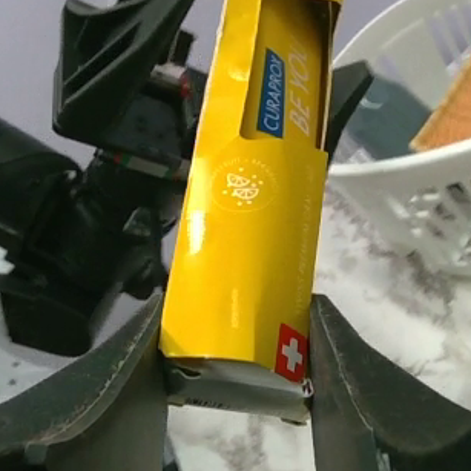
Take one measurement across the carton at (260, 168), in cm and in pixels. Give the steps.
Actual span ≈ 3.4 cm
Endpoints: (192, 163), (325, 174)
Span in the image = √((325 − 192)² + (174 − 163)²) = 133 px
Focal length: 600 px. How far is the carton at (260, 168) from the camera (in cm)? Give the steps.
Depth = focal length × actual span ÷ span in the image = 600 × 3.4 ÷ 133 = 15.3 cm
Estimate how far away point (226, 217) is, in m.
0.14
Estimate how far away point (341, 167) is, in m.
0.48
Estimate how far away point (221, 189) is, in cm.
14.1
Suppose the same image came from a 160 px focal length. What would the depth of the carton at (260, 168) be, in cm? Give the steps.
Depth = focal length × actual span ÷ span in the image = 160 × 3.4 ÷ 133 = 4.1 cm
